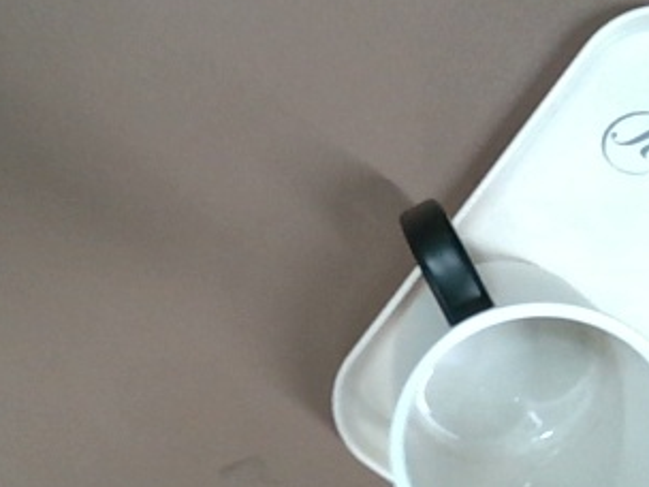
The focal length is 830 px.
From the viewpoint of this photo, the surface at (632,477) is 272 mm away.
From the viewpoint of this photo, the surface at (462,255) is 264 mm away.
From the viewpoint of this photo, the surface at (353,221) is 337 mm away.
